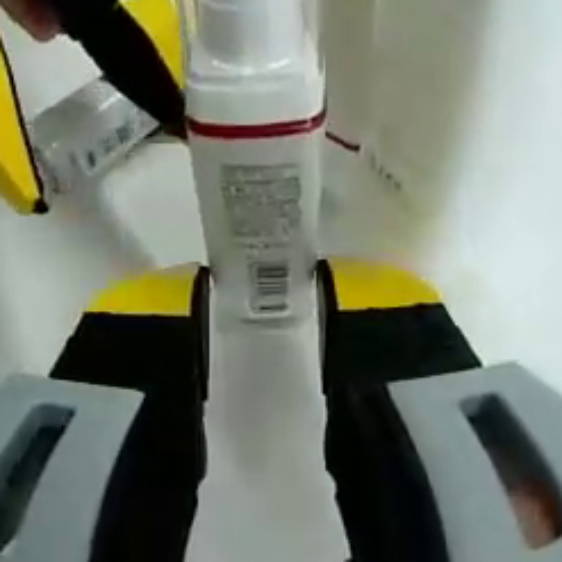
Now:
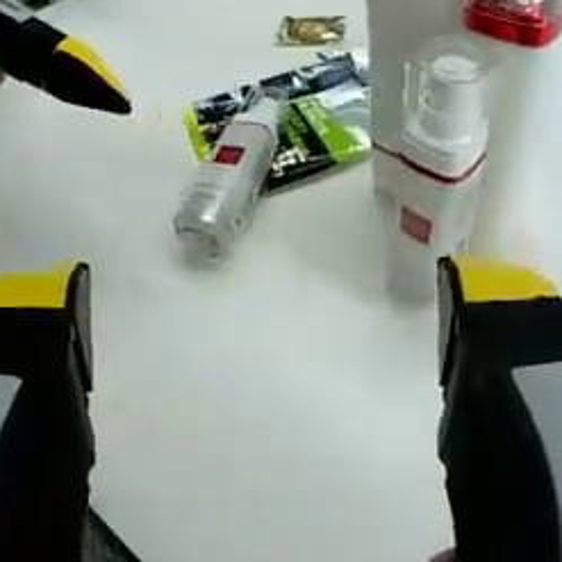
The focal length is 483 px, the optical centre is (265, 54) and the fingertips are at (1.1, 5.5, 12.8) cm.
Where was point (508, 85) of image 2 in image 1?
[455, 10]
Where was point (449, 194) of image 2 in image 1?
[261, 164]
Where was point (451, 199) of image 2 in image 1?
[278, 176]
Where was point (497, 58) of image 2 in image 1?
out of view
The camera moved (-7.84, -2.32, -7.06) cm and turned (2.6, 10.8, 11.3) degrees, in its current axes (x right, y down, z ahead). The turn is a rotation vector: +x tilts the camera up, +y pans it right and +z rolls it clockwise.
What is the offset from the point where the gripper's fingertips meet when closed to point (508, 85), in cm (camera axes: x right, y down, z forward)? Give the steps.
In image 1: (455, 10)
Lens distortion: too large to triangulate
Depth by eye ≈ 16.9 cm
Right of the camera ≈ 9.4 cm
Down from the camera ≈ 1.2 cm
From the fingertips = (right, down, depth) − fingertips = (9.4, 1.2, 16.9) − (1.1, 5.5, 12.8) = (8.3, -4.3, 4.1) cm
Would closing now pinch that exact spot? no
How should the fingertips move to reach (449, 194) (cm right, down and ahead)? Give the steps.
In image 1: (261, 164)
Lens distortion: significant, but it mostly cancels in the depth
Corrected for the turn = (261, 164) rotated by (-2.6, -10.8, -11.3) degrees = (193, 197)
Shift in x = 193 − 449 = -256 px
Pixels from centre = 193 − 265 = -72 px
Depth = (focal length × move right − pixels from centre × move ahead) ÷ shift = (483 × (-7.84) − (-72) × (-7.06)) ÷ (-256) = (-3786.72 − 508.32) ÷ (-256) = -4295.04 ÷ (-256) = 16.8 cm
Right of the camera ≈ 7.0 cm
Down from the camera ≈ 5.3 cm
From the fingertips = (right, down, depth) − fingertips = (7.0, 5.3, 16.8) − (1.1, 5.5, 12.8) = (5.9, -0.2, 4.0) cm
Would closing now pinch that exact spot? no
